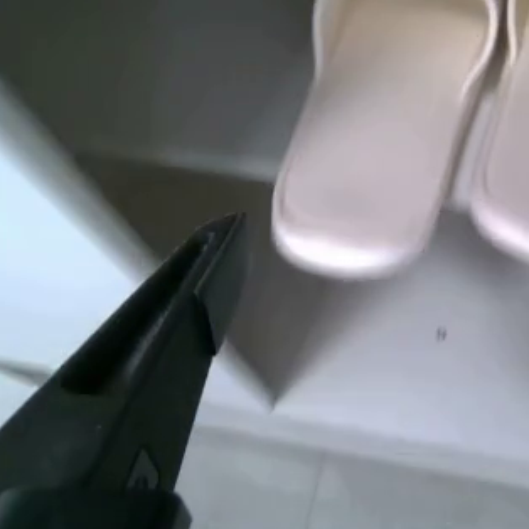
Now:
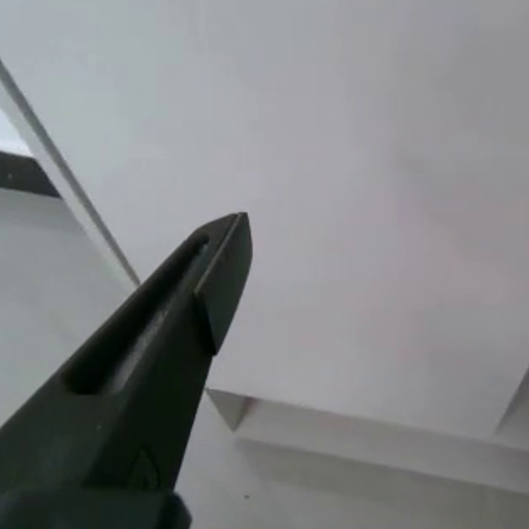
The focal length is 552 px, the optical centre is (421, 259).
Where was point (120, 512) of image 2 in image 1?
on the gripper
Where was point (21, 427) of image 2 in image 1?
on the gripper
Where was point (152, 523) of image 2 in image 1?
on the gripper
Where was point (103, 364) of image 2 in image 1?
on the gripper
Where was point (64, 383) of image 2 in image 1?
on the gripper
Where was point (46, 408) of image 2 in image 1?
on the gripper
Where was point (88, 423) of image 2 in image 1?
on the gripper
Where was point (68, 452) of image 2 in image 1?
on the gripper
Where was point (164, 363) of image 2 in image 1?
on the gripper
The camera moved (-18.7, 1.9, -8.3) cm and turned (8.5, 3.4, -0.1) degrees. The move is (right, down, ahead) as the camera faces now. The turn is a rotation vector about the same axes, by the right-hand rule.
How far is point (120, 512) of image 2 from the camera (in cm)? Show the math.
Same point in image 1: it moves with the camera, so can't triangulate
Depth by eye ~ 5.8 cm
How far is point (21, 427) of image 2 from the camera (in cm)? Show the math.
Same point in image 1: it moves with the camera, so can't triangulate
Depth by eye ~ 6.8 cm
